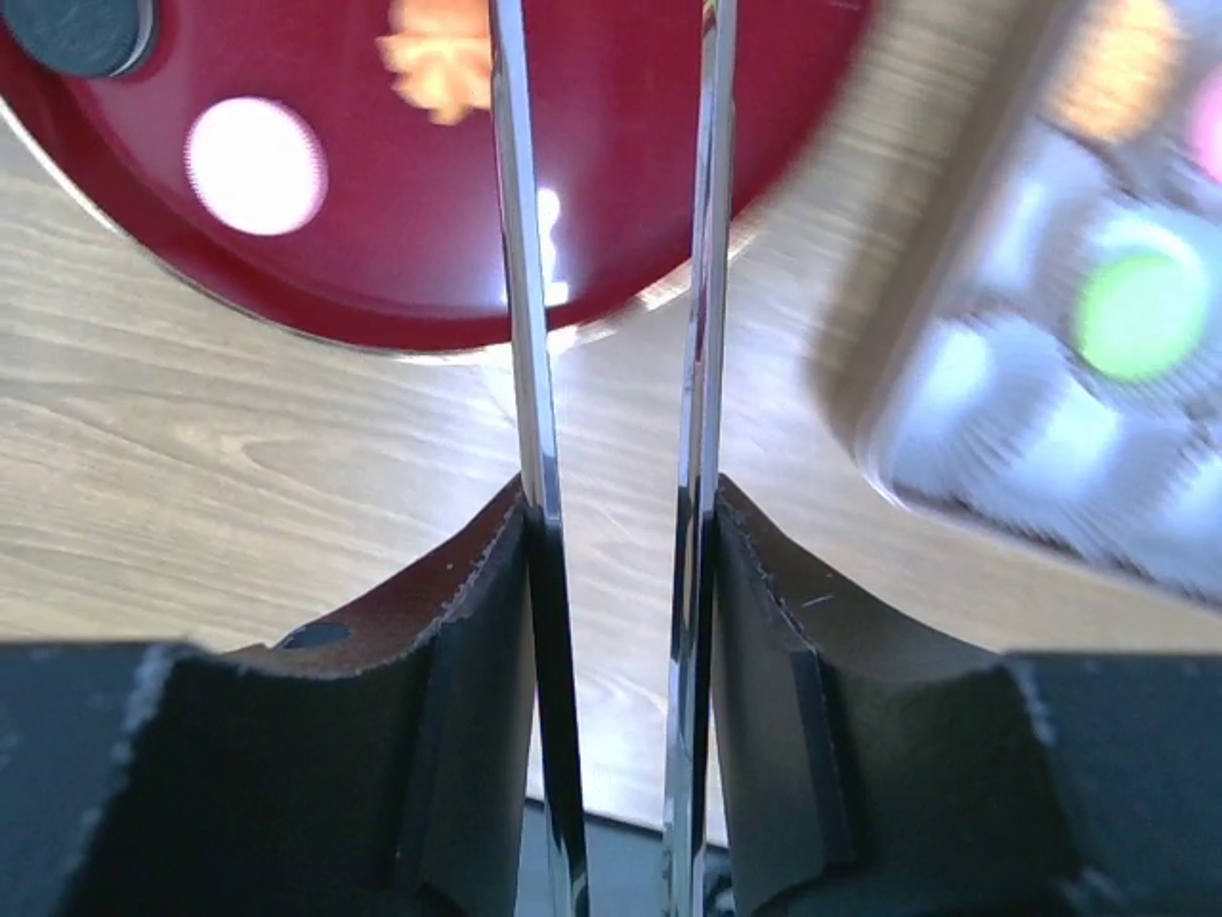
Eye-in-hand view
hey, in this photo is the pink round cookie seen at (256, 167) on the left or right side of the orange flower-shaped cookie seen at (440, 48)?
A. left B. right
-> A.
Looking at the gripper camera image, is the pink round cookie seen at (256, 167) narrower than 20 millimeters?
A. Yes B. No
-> B.
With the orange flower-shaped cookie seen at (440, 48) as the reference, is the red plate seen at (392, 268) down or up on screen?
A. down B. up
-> A.
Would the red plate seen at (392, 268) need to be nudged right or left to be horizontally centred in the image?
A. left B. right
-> B.
